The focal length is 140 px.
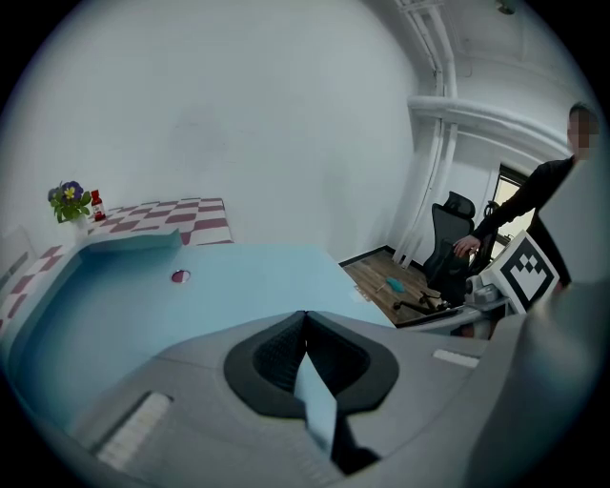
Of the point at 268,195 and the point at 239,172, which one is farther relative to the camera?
the point at 268,195

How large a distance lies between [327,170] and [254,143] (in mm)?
465

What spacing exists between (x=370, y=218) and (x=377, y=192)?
0.907 ft

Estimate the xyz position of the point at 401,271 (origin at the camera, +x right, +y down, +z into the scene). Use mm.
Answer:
(1226, 325, 1595)

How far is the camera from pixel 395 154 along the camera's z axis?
1155mm

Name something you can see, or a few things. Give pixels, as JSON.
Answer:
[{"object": "person", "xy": [534, 192]}]

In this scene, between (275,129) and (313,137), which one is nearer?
(275,129)

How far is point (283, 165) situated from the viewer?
2.221 ft

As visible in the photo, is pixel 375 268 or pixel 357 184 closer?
pixel 357 184

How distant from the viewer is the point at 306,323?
3.89 inches

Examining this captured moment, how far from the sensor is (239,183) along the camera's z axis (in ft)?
1.984

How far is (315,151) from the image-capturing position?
731 mm

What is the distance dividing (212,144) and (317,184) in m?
0.606

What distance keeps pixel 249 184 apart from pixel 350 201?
2.566 ft

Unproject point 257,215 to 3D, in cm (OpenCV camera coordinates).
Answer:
(-24.4, -15.6, 73.4)

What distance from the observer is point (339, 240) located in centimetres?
125.8

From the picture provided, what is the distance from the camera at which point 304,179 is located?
0.783 m

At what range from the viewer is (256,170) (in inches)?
24.36
